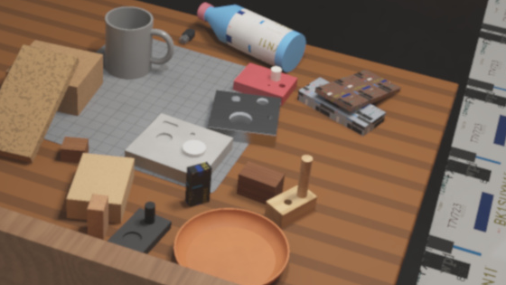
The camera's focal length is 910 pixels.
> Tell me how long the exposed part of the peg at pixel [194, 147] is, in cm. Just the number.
0.7
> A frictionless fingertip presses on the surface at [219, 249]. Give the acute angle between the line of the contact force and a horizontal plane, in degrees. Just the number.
90
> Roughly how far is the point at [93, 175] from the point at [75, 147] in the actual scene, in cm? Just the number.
7.8
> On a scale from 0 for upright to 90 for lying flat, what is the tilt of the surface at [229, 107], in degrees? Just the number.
90
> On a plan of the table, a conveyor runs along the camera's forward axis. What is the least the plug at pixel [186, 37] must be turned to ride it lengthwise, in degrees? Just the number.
18
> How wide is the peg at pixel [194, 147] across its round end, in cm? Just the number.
3.1
